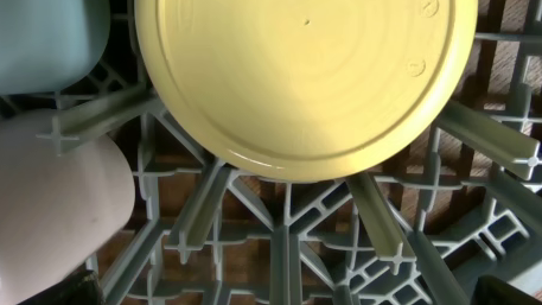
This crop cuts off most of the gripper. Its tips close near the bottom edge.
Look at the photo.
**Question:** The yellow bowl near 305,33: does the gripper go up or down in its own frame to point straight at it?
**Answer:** Go up.

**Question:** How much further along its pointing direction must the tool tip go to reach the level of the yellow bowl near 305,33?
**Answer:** The yellow bowl near 305,33 is 1.6 inches ahead.

